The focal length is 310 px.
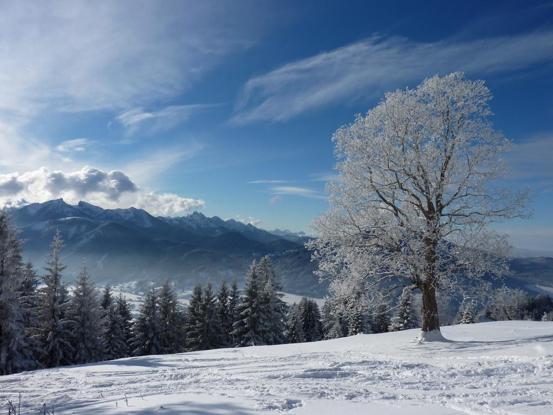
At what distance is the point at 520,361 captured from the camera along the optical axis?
709 cm

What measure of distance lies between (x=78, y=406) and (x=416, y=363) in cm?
756

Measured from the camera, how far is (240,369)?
877 centimetres

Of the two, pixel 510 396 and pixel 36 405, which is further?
pixel 36 405

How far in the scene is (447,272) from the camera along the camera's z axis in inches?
459

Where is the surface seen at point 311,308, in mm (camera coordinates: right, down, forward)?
(6009, 17376, 53875)

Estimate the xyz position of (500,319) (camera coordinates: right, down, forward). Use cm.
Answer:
(4161, 2068, 5791)

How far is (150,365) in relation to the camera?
36.0 feet

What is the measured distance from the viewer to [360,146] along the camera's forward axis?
12328mm

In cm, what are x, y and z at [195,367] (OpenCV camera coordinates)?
(-254, 500, 974)

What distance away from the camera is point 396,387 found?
5891mm

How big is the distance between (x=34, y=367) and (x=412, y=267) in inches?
1008

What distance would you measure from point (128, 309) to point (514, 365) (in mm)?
43989

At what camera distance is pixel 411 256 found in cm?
1095

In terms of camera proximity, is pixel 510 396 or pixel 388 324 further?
pixel 388 324

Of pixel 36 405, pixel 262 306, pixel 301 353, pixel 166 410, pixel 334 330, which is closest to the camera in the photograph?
pixel 166 410

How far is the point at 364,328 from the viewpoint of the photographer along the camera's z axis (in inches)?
1889

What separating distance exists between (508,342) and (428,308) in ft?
8.67

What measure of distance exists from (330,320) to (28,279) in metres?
43.8

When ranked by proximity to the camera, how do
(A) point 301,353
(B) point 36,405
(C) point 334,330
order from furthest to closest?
(C) point 334,330 → (A) point 301,353 → (B) point 36,405

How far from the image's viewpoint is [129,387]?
290 inches

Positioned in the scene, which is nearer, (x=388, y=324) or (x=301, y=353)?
(x=301, y=353)

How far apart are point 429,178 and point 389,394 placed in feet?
27.7
